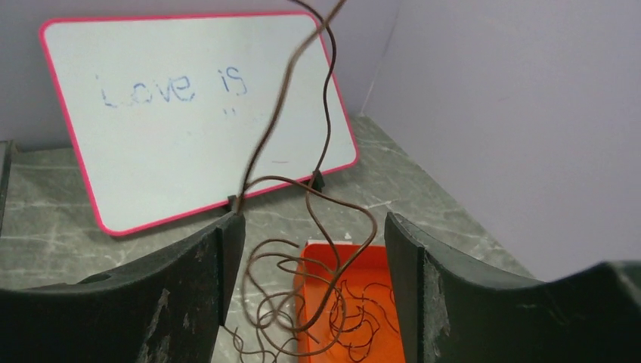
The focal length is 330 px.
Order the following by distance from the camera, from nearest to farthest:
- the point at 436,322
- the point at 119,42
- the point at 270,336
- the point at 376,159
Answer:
the point at 436,322 < the point at 270,336 < the point at 119,42 < the point at 376,159

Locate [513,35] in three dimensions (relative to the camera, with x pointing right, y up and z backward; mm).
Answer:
(305, 234, -529)

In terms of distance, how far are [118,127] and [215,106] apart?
0.136m

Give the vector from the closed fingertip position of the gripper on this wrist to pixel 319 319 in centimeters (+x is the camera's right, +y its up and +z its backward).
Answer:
(-0.3, -15.7, -26.2)

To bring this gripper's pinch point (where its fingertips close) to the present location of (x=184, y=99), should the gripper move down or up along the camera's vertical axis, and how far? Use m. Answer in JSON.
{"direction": "up", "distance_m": 0.139}

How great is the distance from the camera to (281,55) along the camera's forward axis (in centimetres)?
57.1

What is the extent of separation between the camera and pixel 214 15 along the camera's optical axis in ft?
1.733

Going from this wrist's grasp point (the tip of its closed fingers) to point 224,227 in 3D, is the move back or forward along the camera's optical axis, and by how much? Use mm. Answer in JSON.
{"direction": "back", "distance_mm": 28}

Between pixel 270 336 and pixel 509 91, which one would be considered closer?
pixel 270 336

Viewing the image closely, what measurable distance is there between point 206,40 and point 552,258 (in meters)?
0.658

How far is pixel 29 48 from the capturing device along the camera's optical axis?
45.1cm

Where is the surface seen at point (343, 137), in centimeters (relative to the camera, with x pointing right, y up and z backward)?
(3.2, 7.9, -60.6)

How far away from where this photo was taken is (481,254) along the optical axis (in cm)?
56.7

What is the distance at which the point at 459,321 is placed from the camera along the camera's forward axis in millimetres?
66

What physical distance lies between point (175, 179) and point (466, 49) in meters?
0.548

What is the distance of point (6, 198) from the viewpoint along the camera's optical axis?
44.5cm

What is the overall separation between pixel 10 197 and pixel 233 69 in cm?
35.8

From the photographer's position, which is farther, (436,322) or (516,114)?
(516,114)

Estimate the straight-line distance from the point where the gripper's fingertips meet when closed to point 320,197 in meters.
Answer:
0.435

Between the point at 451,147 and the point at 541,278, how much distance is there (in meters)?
0.281

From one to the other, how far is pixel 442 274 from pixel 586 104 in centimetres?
53.1

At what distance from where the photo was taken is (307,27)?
1.976 feet

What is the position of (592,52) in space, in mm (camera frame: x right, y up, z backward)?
(366, 175, -446)

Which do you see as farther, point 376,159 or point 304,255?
point 376,159

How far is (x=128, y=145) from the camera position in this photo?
0.447m

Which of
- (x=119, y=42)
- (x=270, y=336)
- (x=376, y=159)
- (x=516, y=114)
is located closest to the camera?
(x=270, y=336)

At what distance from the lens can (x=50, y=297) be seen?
0.045m
